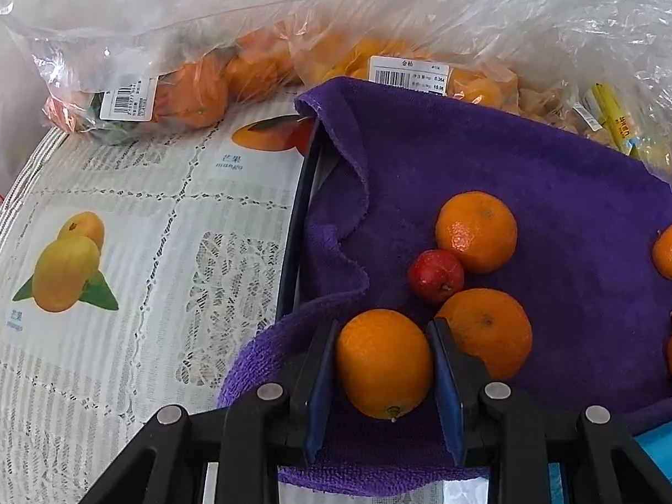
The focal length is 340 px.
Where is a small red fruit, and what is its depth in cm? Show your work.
Pixel: (436, 275)
Opposite edges: (413, 291), (458, 260)
Apparent size = √((458 - 413)² + (291 - 260)²) = 55 px
Actual size ≈ 2.4 cm
Distance = focal length · actual size / apparent size = 340 · 2.4 / 55 = 14.8 cm
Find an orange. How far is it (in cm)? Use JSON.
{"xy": [384, 363], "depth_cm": 9.4}
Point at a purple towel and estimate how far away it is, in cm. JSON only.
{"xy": [581, 200], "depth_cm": 23.0}
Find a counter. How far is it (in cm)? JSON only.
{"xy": [129, 256], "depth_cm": 14.1}
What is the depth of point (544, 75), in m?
0.209
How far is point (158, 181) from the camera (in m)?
0.169
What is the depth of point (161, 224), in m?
0.154
